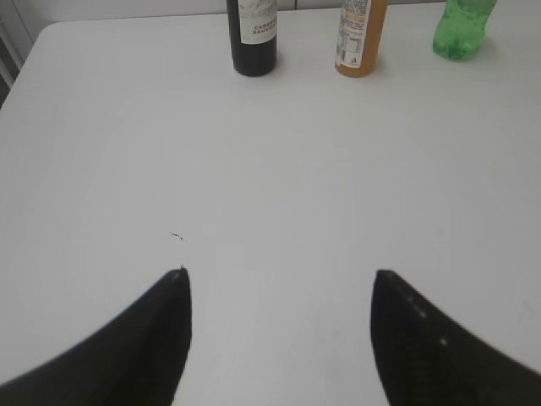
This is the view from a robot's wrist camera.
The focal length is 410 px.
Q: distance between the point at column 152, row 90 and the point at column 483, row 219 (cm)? It comes to 40.6 cm.
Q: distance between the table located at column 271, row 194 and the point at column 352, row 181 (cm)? It comes to 8.6 cm.
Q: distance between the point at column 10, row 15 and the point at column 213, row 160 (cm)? It comes to 43.1 cm.
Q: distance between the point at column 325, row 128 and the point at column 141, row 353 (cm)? It comes to 42.4 cm.
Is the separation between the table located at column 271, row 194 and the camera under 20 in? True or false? true
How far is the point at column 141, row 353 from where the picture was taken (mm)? 82 mm.
